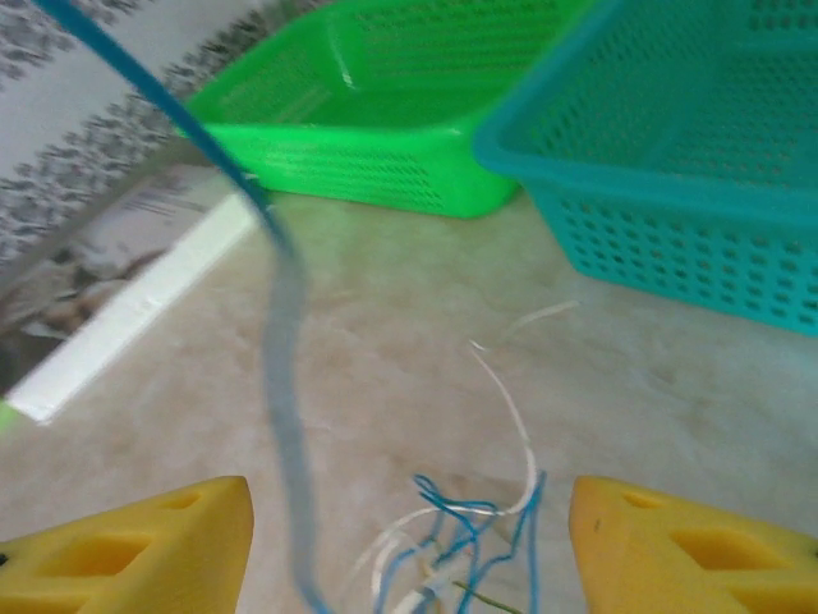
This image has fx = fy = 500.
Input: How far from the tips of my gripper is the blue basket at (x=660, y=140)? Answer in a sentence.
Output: The gap between the jaw tips and the blue basket at (x=660, y=140) is about 14.1 in.
